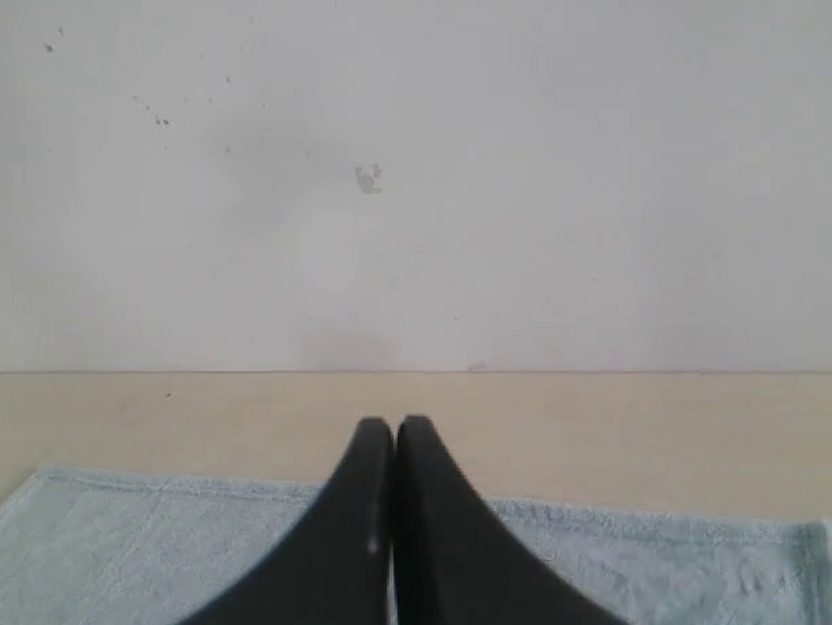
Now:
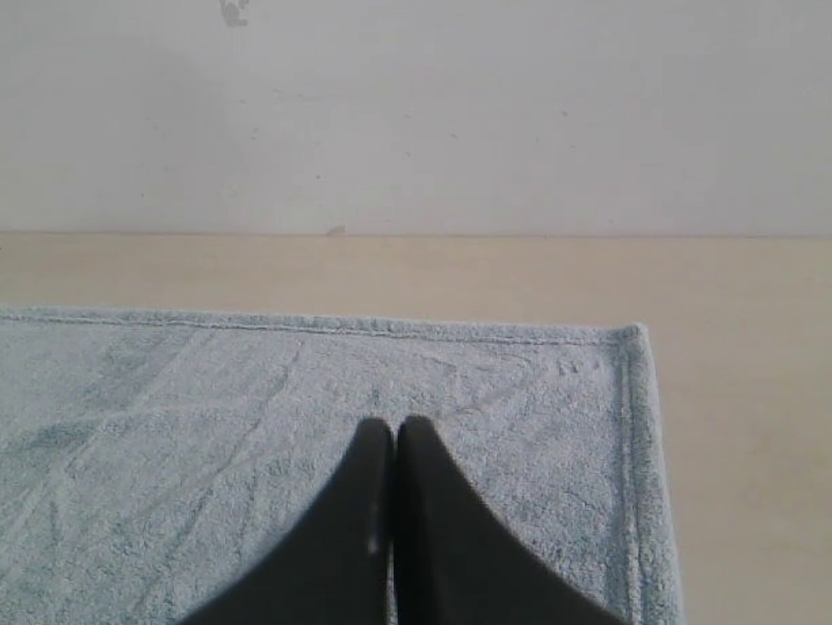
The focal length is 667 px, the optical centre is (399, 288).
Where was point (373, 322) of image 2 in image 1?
[532, 508]
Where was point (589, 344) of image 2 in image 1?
[771, 545]
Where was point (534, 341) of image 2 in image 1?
[708, 540]
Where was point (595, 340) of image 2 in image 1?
[776, 539]
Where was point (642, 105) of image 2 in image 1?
[804, 253]
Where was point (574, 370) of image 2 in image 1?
[758, 585]
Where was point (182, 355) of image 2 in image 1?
hidden
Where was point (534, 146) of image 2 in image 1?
[682, 293]
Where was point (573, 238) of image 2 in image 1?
[733, 379]
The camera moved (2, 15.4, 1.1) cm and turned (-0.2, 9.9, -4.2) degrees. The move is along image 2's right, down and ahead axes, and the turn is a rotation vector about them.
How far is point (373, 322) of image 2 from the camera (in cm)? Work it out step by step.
Same point in image 1: (532, 508)
Lens distortion: small
With the camera's turn undone = (532, 508) rotated by (0.2, -9.9, 4.2) degrees = (399, 507)
Parallax in y = 507 − 322 = 185 px
Pixels from centre = 507 − 288 = 219 px
Depth = (focal length × move down − pixels from centre × move ahead) ÷ parallax = (667 × 15.4 − 219 × 1.1) ÷ 185 = (10271.8 − 240.9) ÷ 185 = 10030.9 ÷ 185 = 54.2 cm
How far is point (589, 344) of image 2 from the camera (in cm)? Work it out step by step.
Same point in image 1: (771, 545)
Lens distortion: small
With the camera's turn undone = (771, 545) rotated by (0.2, -9.9, 4.2) degrees = (614, 544)
Parallax in y = 544 − 344 = 200 px
Pixels from centre = 544 − 288 = 256 px
Depth = (focal length × move down − pixels from centre × move ahead) ÷ parallax = (667 × 15.4 − 256 × 1.1) ÷ 200 = (10271.8 − 281.6) ÷ 200 = 9990.2 ÷ 200 = 50.0 cm
